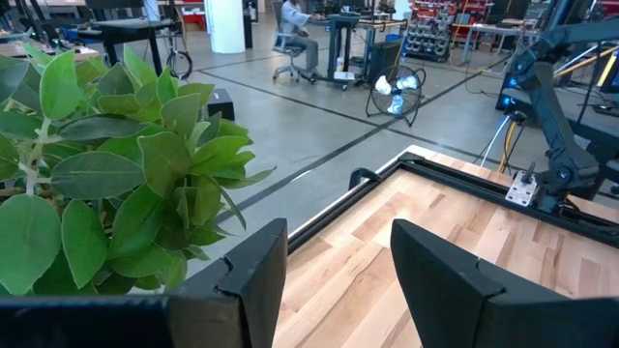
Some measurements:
### Do I correct left or right to get aligned with the leafy plant?
Left

### Determine if the end effector, advanced 14 millimeters along its pointing direction, would still be short of the leafy plant. Return a boolean.
True

